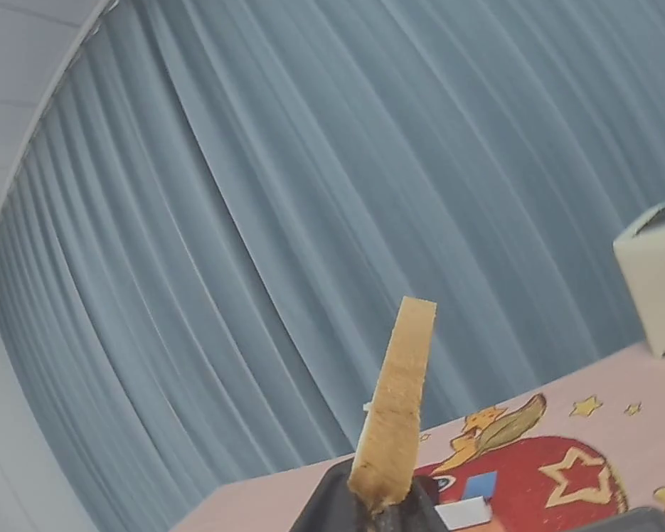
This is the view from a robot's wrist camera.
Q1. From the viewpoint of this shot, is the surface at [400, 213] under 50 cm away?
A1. no

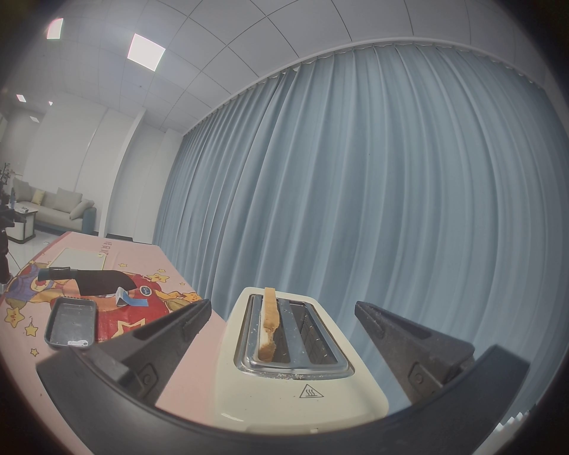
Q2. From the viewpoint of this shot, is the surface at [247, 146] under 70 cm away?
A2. no

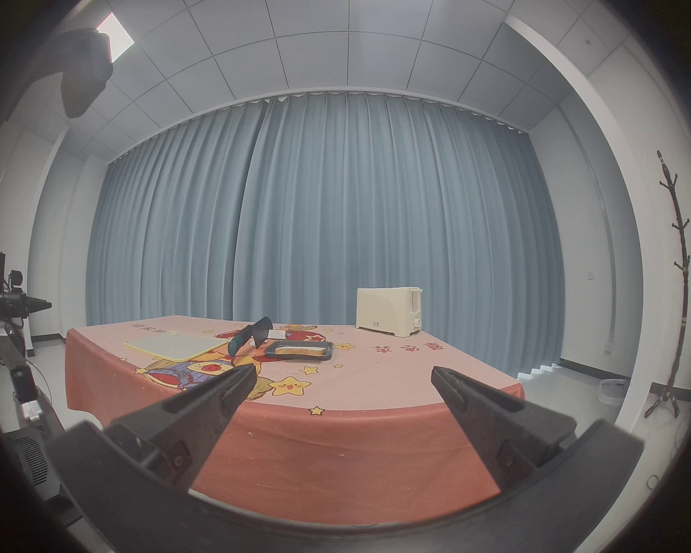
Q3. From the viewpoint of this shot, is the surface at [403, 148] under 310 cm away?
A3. yes

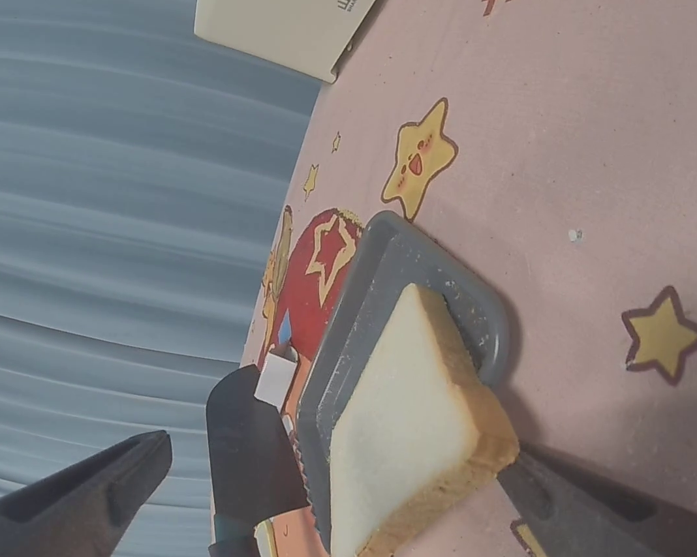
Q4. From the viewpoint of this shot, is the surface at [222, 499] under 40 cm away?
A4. yes

